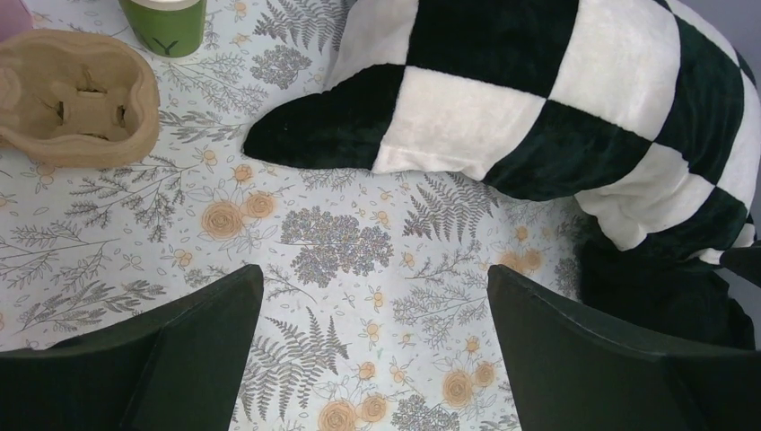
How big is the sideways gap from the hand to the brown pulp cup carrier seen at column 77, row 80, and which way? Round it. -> From here, 27 cm left.
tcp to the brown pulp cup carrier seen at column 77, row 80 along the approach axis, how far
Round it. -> Looks like 23 cm.
